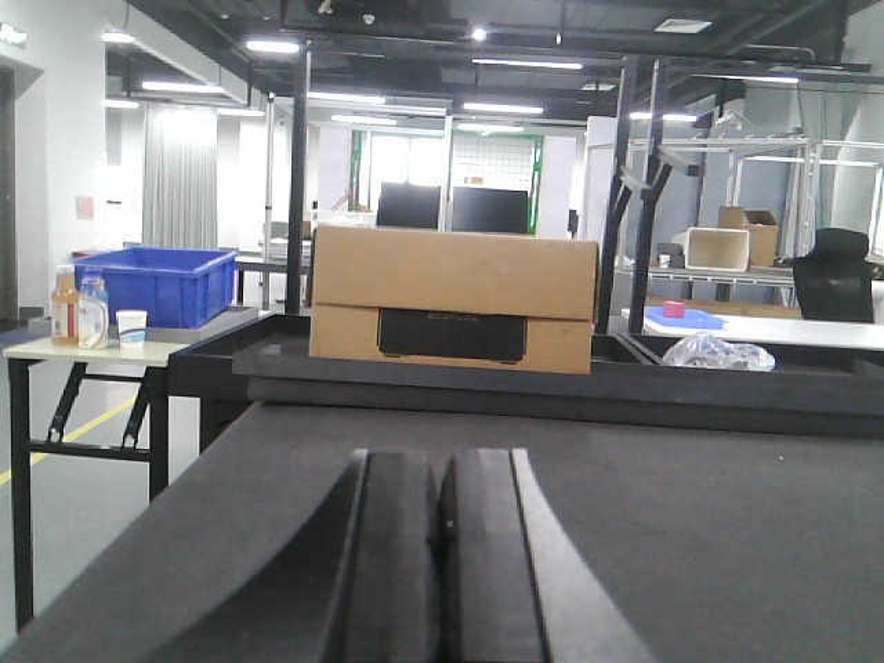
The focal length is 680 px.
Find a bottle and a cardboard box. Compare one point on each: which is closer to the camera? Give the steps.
Bottle: pixel (65, 308), depth ~ 164.6 cm
Cardboard box: pixel (453, 296), depth ~ 110.5 cm
Depths: 110.5 < 164.6
Closer: cardboard box
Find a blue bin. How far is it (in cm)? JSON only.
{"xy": [155, 285], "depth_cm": 172.4}
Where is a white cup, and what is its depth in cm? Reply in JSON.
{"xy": [131, 325], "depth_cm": 164.5}
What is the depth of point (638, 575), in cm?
64.4
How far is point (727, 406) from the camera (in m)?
1.09
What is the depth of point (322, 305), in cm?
112.1
